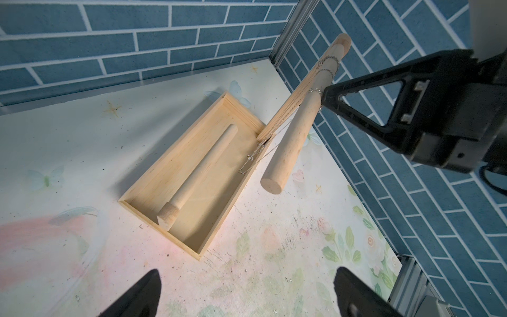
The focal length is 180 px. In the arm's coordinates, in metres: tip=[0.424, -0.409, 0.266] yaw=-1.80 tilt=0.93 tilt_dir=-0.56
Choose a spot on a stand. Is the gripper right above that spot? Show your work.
Stand: pixel (213, 197)
Where the gripper would land: (192, 256)
Gap right in the image ≈ 0.034 m
Gap up in the image ≈ 0.099 m
Image right, in the arm's axes = (cos(yaw), sin(yaw)) = (cos(-1.80), sin(-1.80)) = (-0.227, -0.974)
Image up, in the arm's axes = (-sin(yaw), cos(yaw)) = (0.974, -0.227)
Move = gap right * image right + gap up * image up = 0.034 * (-0.227, -0.974) + 0.099 * (0.974, -0.227) = (0.089, -0.056) m
Goal = tip + move = (0.424, -0.409) + (0.089, -0.056) = (0.513, -0.465) m
Length of the move = sqrt(0.089^2 + (-0.056)^2) = 0.105 m
Lined up (within 0.02 m)? 0.105 >= 0.02, so no
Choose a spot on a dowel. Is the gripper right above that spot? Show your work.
Dowel: pixel (202, 170)
Where the gripper would land: (192, 256)
Gap right in the image ≈ -0.012 m (as if seen from straight overhead; perspective puts the point's pixel right of the landing spot)
Gap up in the image ≈ 0.093 m
Image right, in the arm's axes = (cos(yaw), sin(yaw)) = (cos(-1.80), sin(-1.80)) = (-0.227, -0.974)
Image up, in the arm's axes = (-sin(yaw), cos(yaw)) = (0.974, -0.227)
Move = gap right * image right + gap up * image up = -0.012 * (-0.227, -0.974) + 0.093 * (0.974, -0.227) = (0.093, -0.009) m
Goal = tip + move = (0.424, -0.409) + (0.093, -0.009) = (0.517, -0.418) m
Length of the move = sqrt(0.093^2 + (-0.009)^2) = 0.093 m
Lined up (within 0.02 m)? 0.093 >= 0.02, so no
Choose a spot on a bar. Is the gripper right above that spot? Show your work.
Bar: pixel (298, 129)
Where the gripper would land: (192, 256)
Gap right in the image ≈ 0.046 m
Gap up in the image ≈ 0.096 m
Image right, in the arm's axes = (cos(yaw), sin(yaw)) = (cos(-1.80), sin(-1.80)) = (-0.227, -0.974)
Image up, in the arm's axes = (-sin(yaw), cos(yaw)) = (0.974, -0.227)
Move = gap right * image right + gap up * image up = 0.046 * (-0.227, -0.974) + 0.096 * (0.974, -0.227) = (0.083, -0.067) m
Goal = tip + move = (0.424, -0.409) + (0.083, -0.067) = (0.507, -0.476) m
Length of the move = sqrt(0.083^2 + (-0.067)^2) = 0.107 m
Lined up (within 0.02 m)? 0.107 >= 0.02, so no
